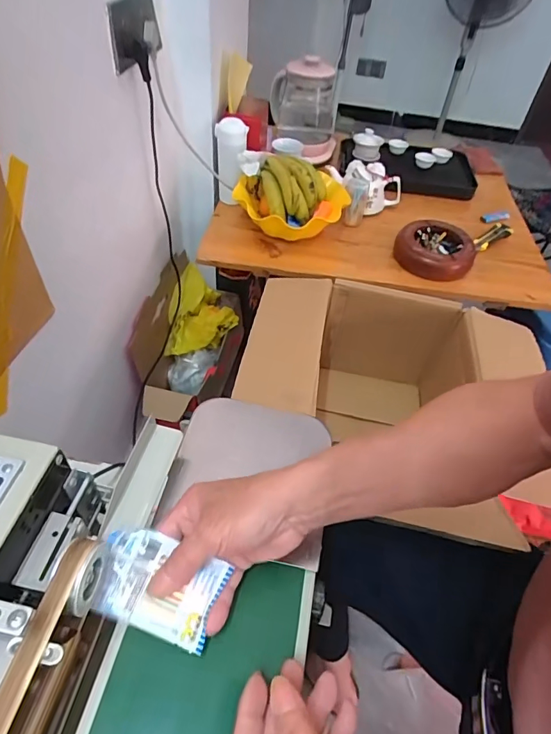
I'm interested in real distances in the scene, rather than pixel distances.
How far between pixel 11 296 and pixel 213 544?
0.496 m

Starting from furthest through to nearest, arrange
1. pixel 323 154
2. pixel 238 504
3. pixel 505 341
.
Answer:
1. pixel 323 154
2. pixel 505 341
3. pixel 238 504

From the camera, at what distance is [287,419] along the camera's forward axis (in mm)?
495

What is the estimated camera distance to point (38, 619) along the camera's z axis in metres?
0.279

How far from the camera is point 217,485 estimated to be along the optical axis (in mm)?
349

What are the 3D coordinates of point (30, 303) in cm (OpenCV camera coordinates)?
(-35.1, -9.1, 63.6)

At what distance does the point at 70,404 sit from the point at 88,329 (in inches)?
7.95

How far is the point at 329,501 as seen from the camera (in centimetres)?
34.7

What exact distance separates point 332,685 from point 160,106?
2.798 feet

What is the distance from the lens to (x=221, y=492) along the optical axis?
337mm

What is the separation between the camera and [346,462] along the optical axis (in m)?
0.345

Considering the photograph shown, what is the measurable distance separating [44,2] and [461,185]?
1.112 metres

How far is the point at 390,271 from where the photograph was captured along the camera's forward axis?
0.956m

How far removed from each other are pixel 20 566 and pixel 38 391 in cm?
91.6

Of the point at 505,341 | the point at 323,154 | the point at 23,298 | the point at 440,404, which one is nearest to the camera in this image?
the point at 440,404

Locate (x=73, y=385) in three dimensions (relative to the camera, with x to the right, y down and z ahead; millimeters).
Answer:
(-530, 50, 1164)

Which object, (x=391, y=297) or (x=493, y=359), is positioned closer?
(x=391, y=297)

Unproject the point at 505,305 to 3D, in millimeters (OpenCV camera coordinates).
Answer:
(481, -128, 929)

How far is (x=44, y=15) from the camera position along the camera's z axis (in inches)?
40.88

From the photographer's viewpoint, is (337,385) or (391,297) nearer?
(391,297)

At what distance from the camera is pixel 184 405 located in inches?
38.87

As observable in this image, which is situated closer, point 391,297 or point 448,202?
point 391,297

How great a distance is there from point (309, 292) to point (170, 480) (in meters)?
0.509
